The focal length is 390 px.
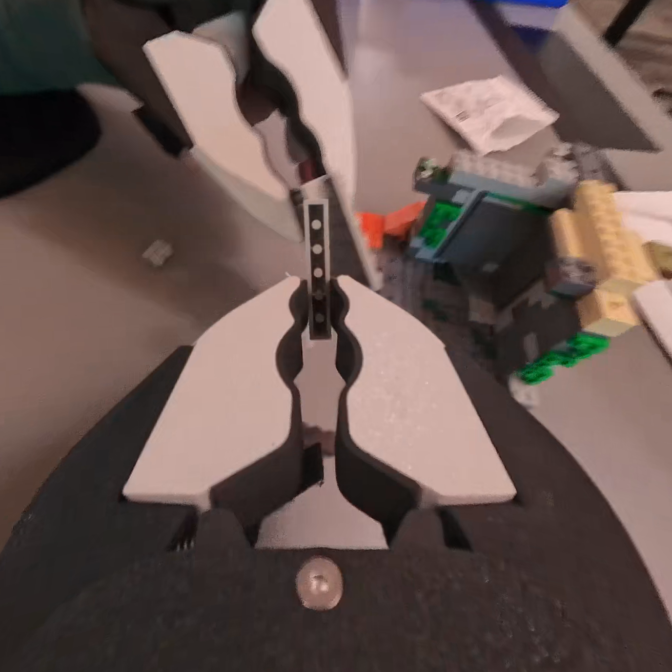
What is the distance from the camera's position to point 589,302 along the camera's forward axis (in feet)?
0.615

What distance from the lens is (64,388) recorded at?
0.636ft

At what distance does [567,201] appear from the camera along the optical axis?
220 millimetres

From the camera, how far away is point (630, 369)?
0.932ft

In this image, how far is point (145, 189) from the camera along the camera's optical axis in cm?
25.9

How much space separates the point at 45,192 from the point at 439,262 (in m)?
0.268

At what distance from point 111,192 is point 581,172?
11.24 inches

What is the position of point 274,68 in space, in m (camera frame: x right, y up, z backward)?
(-0.025, 0.108, -0.149)

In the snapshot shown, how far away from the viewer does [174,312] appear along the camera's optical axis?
0.225 metres

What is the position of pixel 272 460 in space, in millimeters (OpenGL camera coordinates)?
(-11, -21, -70)

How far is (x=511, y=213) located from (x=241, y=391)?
0.697 ft

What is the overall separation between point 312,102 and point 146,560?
15.8cm

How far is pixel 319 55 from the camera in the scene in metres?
0.150

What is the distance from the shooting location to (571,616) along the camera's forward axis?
0.051 m

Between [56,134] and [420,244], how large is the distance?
0.253m

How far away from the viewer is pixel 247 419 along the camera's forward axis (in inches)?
3.04

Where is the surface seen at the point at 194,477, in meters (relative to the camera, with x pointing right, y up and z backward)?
(-0.024, -0.023, -0.067)

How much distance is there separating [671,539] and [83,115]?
451 millimetres
